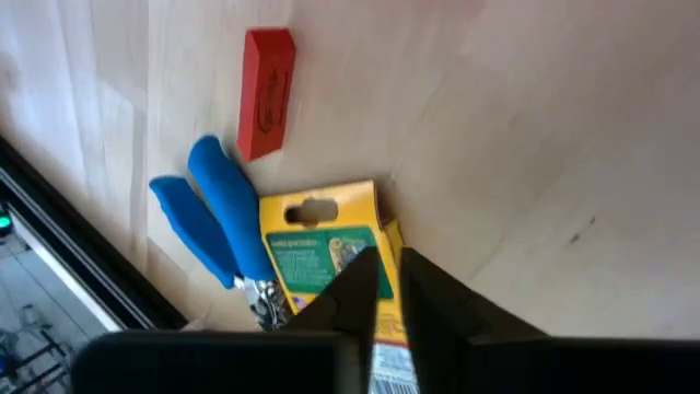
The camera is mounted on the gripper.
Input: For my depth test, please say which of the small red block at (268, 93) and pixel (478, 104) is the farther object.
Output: I think the small red block at (268, 93).
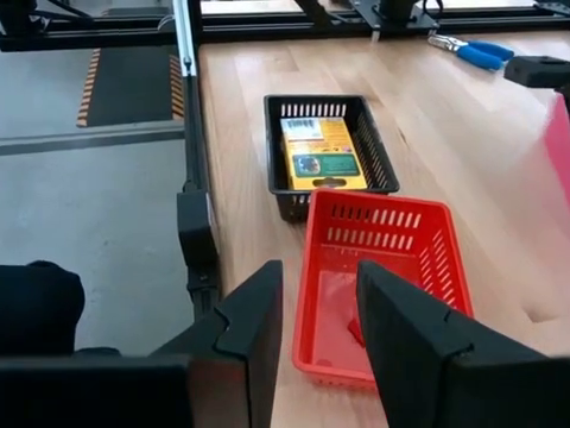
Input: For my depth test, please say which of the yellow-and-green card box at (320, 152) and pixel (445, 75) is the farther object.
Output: I think pixel (445, 75).
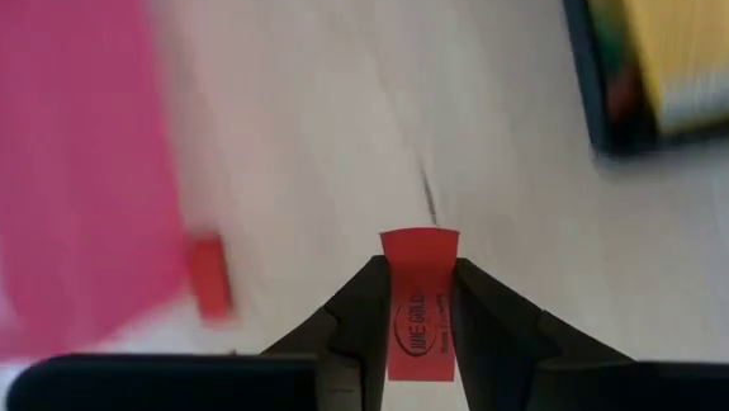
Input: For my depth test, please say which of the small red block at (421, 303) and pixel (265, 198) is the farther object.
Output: I think pixel (265, 198).
